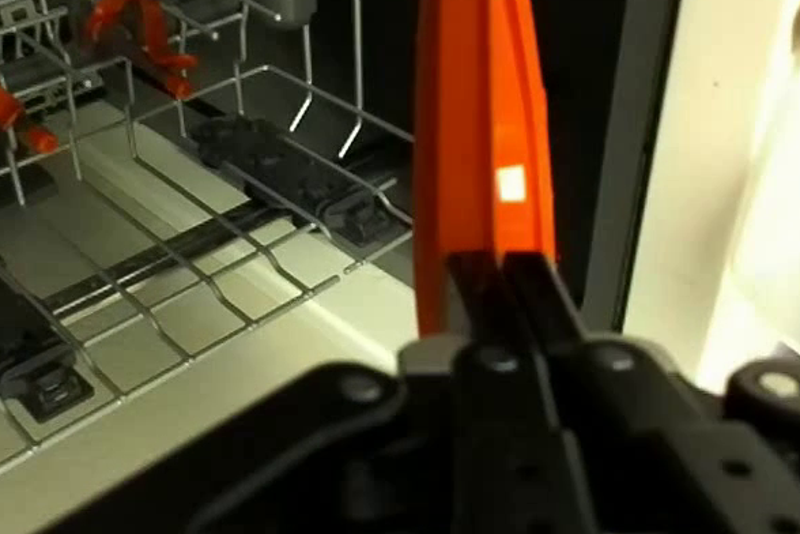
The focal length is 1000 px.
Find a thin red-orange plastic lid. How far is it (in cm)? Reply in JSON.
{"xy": [486, 205], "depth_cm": 17.3}
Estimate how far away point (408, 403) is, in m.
0.125
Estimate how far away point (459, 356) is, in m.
0.131
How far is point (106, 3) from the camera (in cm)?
56.7
